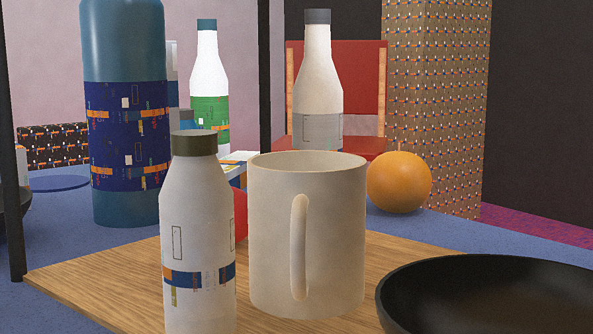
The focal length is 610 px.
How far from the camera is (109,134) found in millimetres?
634

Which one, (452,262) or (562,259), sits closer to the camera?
(452,262)

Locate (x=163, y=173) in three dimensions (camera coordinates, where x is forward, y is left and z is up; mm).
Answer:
(667, 146, -7)

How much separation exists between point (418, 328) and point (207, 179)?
160 millimetres

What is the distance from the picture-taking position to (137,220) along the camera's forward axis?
0.654 meters

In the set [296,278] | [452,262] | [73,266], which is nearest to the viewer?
[296,278]

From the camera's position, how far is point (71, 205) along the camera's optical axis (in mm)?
750

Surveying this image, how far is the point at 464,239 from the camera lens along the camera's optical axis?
61.0 cm

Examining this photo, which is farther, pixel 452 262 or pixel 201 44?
pixel 201 44

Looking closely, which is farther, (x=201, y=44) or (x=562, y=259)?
(x=201, y=44)

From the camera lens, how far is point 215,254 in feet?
1.254

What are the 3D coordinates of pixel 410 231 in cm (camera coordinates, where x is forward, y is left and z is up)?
(63.7, -11.9, -6.7)

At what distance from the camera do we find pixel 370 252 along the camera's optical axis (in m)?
0.559

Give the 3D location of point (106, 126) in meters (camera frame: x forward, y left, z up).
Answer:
(0.633, 0.198, 0.042)

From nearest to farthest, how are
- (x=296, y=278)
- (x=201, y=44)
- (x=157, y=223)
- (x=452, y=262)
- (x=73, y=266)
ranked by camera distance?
(x=296, y=278) < (x=452, y=262) < (x=73, y=266) < (x=157, y=223) < (x=201, y=44)

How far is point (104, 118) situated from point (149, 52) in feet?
0.273

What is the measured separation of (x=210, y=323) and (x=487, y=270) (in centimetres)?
19.0

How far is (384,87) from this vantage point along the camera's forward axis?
8.083ft

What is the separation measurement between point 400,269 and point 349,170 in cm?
7.3

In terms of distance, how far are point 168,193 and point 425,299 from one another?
0.589 feet

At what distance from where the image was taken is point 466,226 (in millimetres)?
654

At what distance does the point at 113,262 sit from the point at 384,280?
10.62 inches

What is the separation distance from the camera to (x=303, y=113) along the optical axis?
2.267 feet
